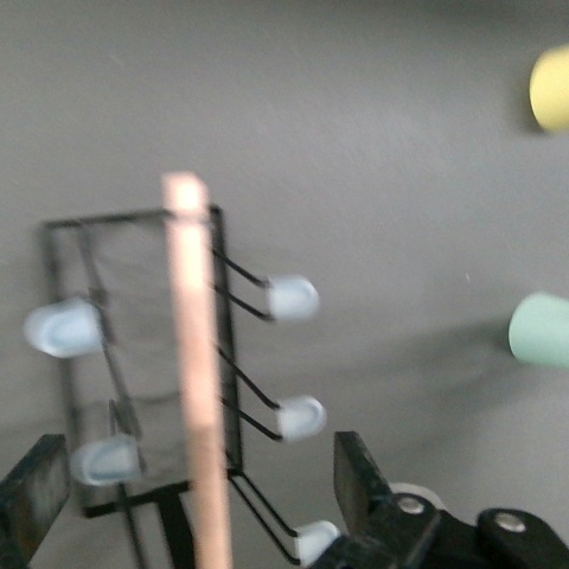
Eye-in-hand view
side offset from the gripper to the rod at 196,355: Left by 7 millimeters.
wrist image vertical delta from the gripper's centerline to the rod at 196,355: Up by 24 millimeters.
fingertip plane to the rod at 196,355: 69 millimeters.
